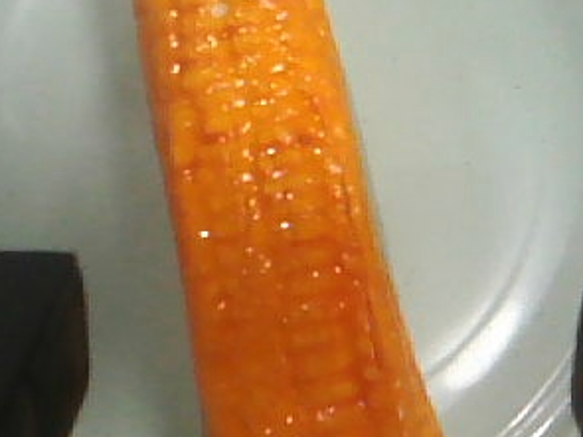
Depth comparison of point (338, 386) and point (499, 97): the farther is point (499, 97).
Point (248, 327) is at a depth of 161mm.
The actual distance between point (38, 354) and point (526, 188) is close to 132mm.
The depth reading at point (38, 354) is 95mm.
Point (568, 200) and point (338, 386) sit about 72mm from each other.
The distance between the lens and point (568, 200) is 203mm.
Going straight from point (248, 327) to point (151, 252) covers 43mm.
